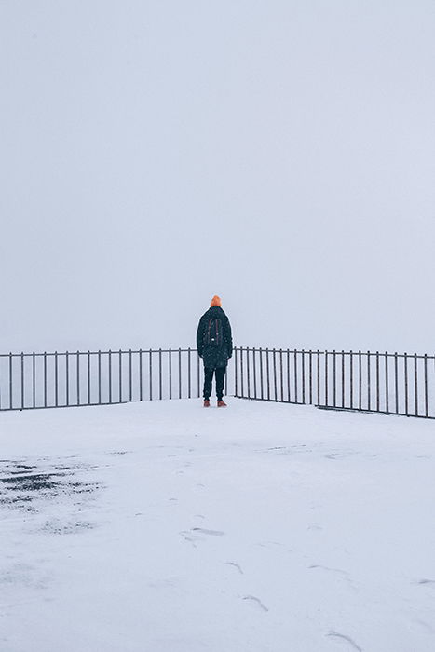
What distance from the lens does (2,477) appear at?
715 cm

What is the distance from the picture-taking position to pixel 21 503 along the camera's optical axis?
19.6 ft

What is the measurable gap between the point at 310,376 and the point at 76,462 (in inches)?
261

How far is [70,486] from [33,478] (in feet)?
2.14

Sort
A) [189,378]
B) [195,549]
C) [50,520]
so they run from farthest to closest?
[189,378] → [50,520] → [195,549]

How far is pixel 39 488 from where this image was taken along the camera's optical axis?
661 cm

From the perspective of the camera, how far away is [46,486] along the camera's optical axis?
263 inches

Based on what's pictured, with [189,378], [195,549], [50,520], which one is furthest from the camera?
[189,378]

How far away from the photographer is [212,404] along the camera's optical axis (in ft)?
47.9

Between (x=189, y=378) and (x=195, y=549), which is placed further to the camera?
(x=189, y=378)

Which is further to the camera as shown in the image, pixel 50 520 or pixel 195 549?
pixel 50 520

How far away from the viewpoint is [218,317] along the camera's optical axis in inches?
543

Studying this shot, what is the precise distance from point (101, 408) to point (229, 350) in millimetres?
2787

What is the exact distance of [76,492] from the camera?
6383 millimetres

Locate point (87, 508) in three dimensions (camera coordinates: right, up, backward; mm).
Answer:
(-1040, -1452, -5773)

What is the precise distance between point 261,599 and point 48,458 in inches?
197

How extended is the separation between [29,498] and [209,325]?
7.90m

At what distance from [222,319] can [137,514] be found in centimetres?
848

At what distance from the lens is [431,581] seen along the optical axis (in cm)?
394

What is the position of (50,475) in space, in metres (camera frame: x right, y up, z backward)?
(-1.66, -1.49, -7.21)

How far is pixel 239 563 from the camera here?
4.28 m

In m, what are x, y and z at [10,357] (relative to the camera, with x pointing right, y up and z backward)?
(-3.98, -0.60, -13.94)
